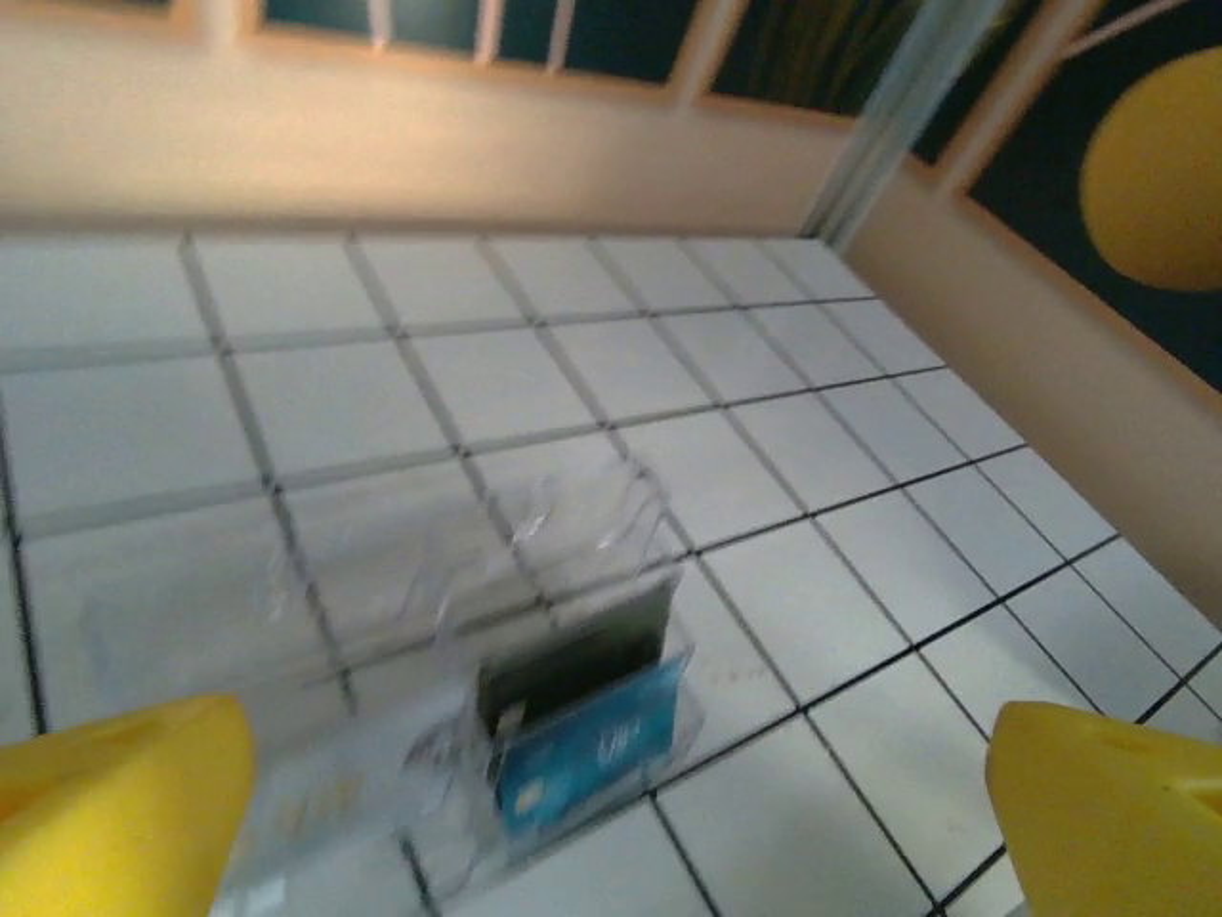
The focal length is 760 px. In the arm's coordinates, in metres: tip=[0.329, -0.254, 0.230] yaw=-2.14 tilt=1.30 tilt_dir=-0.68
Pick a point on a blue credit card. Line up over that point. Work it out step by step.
Blue credit card: at (621, 730)
Where the gripper would land: below the picture
Error right in the picture ≈ 0.071 m
Error up in the picture ≈ 0.101 m
Picture right, in the arm's axes = (cos(yaw), sin(yaw)) = (cos(-2.14), sin(-2.14)) = (-0.539, -0.842)
Picture up, in the arm's axes = (-sin(yaw), cos(yaw)) = (0.842, -0.539)
Move = error right × picture right + error up × picture up = 0.071 × (-0.539, -0.842) + 0.101 × (0.842, -0.539) = (0.047, -0.114) m
Target = tip + move = (0.329, -0.254) + (0.047, -0.114) = (0.376, -0.368) m
Distance to move = √(0.047² + (-0.114)²) = 0.123 m
Lined up before the move (within 0.02 m)? 0.123 ≥ 0.02, so no
